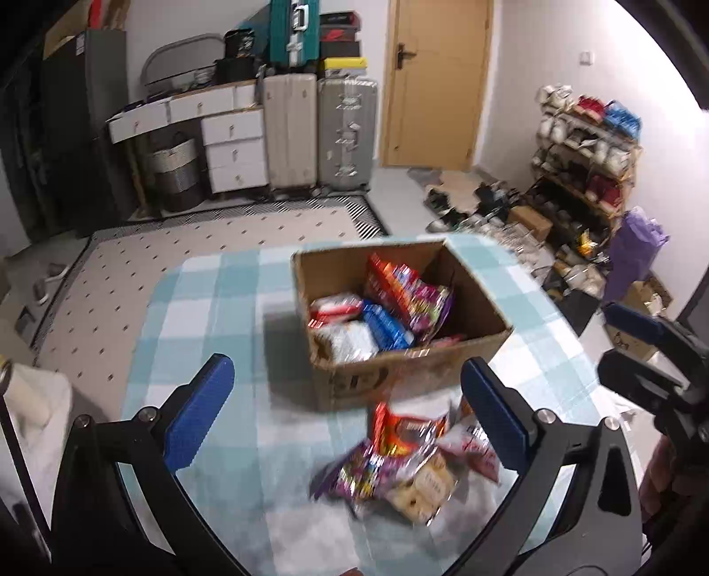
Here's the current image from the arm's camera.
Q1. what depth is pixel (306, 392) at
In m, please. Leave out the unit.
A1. 0.341

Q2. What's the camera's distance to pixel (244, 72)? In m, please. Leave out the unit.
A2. 1.308

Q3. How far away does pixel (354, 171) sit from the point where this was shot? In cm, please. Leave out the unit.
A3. 188.2

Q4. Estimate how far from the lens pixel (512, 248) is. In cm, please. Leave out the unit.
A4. 152.1

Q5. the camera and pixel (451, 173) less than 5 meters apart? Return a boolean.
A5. true

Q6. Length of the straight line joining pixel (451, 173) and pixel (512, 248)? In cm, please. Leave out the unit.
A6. 155.9

